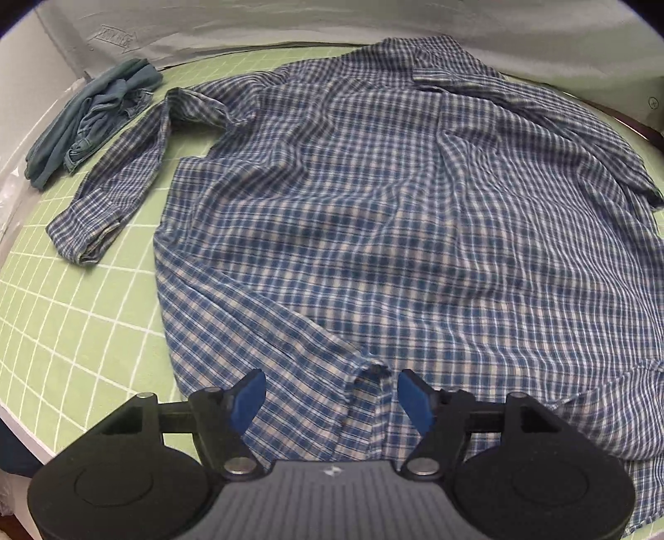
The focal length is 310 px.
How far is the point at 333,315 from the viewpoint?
7.78 inches

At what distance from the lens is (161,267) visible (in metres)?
0.215

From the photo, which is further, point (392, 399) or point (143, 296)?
point (143, 296)

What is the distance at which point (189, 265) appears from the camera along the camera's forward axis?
0.213 metres

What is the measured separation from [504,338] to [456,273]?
5.5 cm

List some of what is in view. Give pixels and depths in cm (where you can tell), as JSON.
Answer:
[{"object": "green grid mat", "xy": [71, 324], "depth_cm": 21.4}, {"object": "crumpled teal garment", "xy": [91, 121]}]

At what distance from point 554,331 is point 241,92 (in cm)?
38.2

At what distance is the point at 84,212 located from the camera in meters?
0.258

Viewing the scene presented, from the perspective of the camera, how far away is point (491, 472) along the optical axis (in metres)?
0.053

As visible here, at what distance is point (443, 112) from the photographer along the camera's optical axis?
0.260m

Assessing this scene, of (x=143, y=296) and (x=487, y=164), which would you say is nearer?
(x=143, y=296)

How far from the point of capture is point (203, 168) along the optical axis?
0.234 meters

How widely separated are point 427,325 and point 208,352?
5.67 inches

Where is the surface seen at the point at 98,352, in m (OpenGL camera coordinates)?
(-0.194, -0.043, -0.201)

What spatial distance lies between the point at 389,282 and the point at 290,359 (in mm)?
82

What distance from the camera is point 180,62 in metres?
0.463

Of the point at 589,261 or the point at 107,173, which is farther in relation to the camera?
the point at 107,173

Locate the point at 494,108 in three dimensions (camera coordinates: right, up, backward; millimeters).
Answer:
(171, 202, -245)
